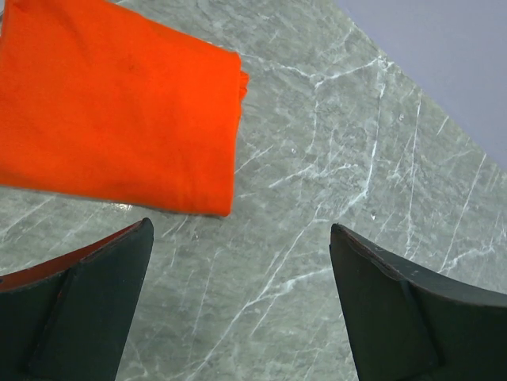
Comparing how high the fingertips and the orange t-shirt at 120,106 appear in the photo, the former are lower.
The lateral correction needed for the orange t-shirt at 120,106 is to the left.
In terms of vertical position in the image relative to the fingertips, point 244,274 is further down.
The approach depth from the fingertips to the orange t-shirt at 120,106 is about 174 mm.
